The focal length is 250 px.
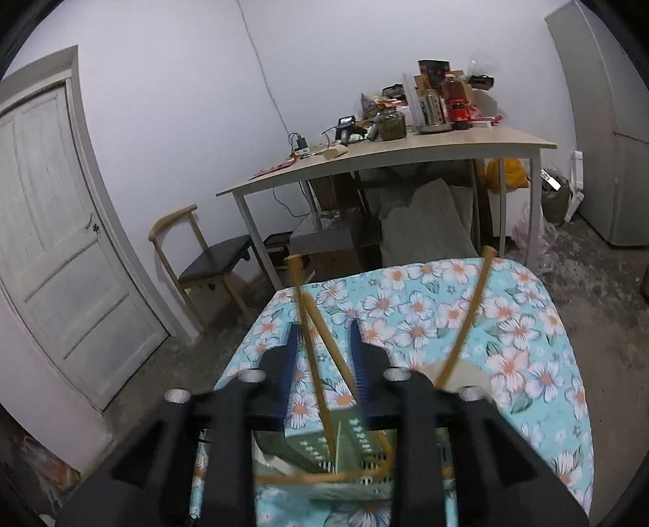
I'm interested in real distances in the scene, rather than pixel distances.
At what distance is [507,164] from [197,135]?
1989 millimetres

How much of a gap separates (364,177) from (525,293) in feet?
5.384

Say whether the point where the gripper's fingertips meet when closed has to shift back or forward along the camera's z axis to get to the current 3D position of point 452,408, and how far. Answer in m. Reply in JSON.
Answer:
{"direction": "back", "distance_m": 0.067}

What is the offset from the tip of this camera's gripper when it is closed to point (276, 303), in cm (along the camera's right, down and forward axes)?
(-10.4, 4.2, 42.8)

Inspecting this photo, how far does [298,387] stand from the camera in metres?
0.348

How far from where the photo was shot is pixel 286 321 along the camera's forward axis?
490 millimetres

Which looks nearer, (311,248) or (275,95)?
(311,248)

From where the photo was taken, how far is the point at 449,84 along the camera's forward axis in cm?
76.8

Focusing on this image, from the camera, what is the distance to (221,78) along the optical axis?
1.408m

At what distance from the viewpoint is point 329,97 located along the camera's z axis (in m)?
1.709

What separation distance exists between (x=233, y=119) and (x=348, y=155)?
136.7 cm

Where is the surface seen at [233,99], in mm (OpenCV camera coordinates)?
(-691, -1325, 1541)

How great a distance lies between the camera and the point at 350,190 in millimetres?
1760

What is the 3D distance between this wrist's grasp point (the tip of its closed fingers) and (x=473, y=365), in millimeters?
103

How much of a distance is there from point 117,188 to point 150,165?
245 mm

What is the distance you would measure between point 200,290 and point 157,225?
1.613 ft

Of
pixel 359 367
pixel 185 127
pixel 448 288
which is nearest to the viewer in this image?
pixel 359 367

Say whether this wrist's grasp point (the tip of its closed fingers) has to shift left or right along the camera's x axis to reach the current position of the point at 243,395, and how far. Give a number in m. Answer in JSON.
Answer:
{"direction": "left", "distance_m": 0.026}

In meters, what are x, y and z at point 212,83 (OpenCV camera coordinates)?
(-0.809, -1.376, 1.347)

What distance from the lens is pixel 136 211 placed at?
1041 millimetres

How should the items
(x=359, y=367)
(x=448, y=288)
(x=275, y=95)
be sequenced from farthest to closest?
1. (x=275, y=95)
2. (x=448, y=288)
3. (x=359, y=367)

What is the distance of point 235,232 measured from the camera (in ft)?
5.383

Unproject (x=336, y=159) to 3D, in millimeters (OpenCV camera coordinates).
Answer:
(44, -324, 699)

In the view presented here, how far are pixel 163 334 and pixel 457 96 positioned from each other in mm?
2155

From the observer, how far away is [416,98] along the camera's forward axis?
0.888 metres

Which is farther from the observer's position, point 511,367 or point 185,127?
point 185,127
